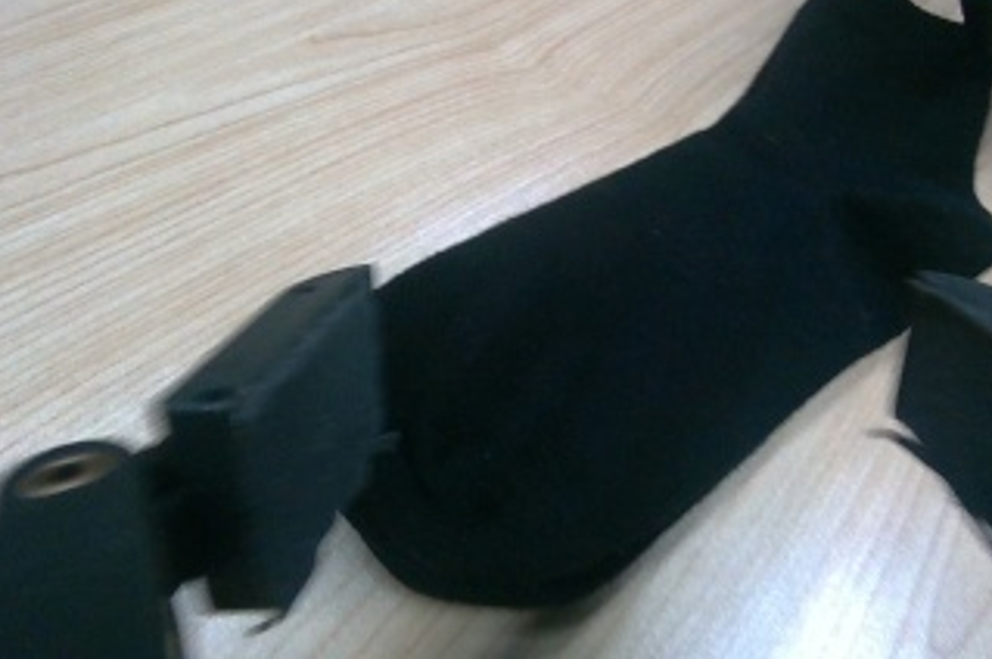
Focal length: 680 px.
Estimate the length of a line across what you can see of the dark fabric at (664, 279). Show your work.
True size ≈ 7.7 cm
Edges: (597, 181), (768, 429)
Size in pixels = √((768 - 597)² + (429 - 181)²) = 301 px
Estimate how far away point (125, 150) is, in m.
0.170
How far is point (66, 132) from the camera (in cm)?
16.9
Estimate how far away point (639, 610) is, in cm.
13.0
